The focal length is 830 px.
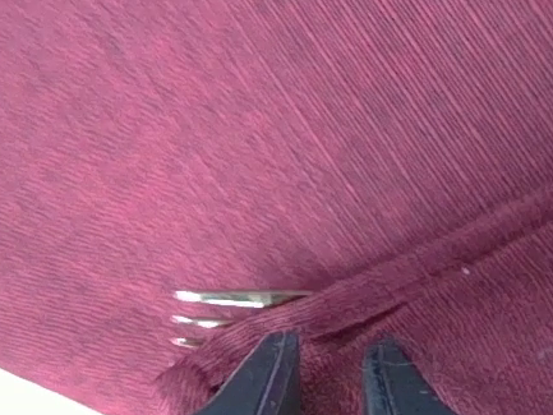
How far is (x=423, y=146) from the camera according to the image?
0.145 m

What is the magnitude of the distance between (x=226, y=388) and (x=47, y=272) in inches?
3.91

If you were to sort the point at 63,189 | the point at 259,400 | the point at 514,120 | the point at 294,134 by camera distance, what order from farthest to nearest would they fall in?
1. the point at 63,189
2. the point at 294,134
3. the point at 514,120
4. the point at 259,400

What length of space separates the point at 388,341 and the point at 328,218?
0.030m

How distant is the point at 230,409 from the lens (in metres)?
0.106

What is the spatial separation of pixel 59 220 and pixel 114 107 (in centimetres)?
3.3

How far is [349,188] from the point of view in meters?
0.154

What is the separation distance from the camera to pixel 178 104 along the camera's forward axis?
17.2 cm

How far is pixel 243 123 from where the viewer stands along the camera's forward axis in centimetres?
16.4

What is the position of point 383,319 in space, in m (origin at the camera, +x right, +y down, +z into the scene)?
(0.021, 0.022, 0.156)

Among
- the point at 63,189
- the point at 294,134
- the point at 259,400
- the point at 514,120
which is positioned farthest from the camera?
the point at 63,189

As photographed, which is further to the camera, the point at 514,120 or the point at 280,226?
the point at 280,226

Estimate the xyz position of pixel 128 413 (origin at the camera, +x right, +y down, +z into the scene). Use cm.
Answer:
(-3.5, 5.0, 19.9)

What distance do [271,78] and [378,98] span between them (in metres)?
0.022

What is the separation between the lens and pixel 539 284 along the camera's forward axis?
0.454 ft

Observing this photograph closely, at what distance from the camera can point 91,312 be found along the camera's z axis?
197 millimetres

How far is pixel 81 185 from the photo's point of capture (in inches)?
7.51

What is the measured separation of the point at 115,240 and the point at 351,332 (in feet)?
0.200

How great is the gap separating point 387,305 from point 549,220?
0.035 meters

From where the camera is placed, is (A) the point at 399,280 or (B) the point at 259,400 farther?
(A) the point at 399,280

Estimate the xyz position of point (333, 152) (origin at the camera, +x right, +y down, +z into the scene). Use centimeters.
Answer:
(1.1, -1.0, 15.4)

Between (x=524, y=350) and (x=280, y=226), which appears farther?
(x=280, y=226)

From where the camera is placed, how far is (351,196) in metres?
0.155
